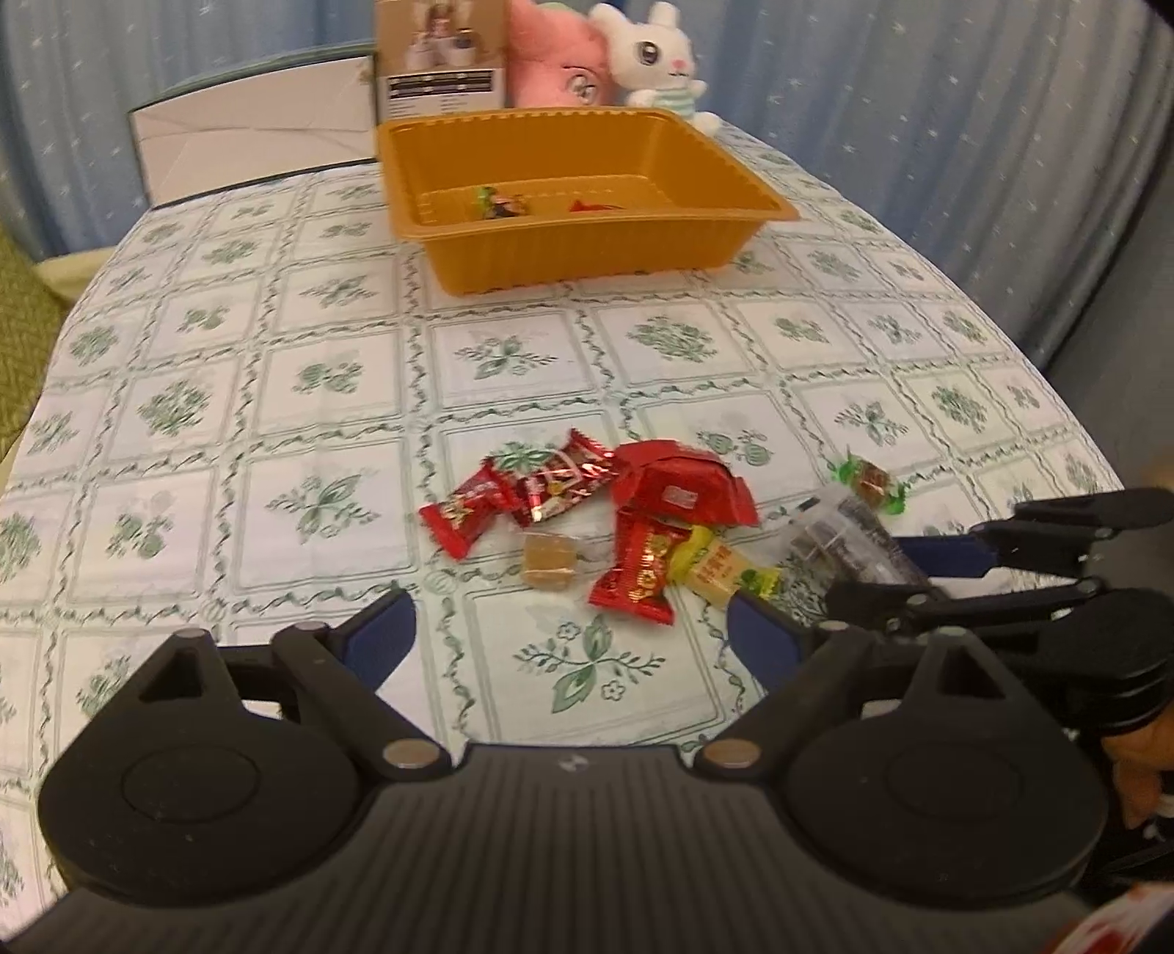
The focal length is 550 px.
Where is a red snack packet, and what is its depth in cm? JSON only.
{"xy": [454, 521], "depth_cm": 21.6}
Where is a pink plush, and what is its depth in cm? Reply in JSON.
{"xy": [556, 64], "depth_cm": 48.2}
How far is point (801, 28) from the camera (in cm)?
61.6
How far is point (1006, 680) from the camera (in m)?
0.063
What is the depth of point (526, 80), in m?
0.492
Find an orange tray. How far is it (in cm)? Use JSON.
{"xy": [687, 166], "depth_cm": 41.9}
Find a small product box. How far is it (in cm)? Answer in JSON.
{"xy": [438, 51], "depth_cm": 42.6}
